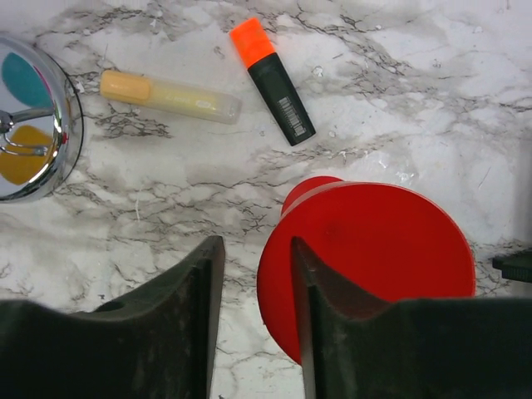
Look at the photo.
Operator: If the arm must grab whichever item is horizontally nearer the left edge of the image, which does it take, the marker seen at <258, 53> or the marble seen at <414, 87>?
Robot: the marker
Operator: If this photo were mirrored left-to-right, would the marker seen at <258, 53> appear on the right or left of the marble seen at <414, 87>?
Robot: right
